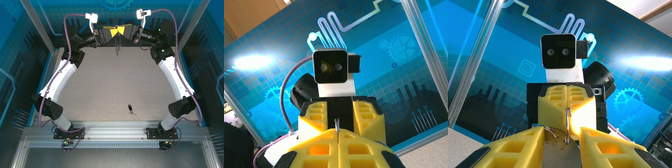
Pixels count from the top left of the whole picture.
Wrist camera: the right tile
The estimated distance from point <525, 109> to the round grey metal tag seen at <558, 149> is sixty-eight centimetres.
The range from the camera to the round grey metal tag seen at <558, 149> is nine centimetres.
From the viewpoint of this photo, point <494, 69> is seventy-one centimetres away.
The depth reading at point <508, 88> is seventy-two centimetres.
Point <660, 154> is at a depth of seventy-two centimetres.
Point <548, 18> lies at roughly sixty-five centimetres from the camera.
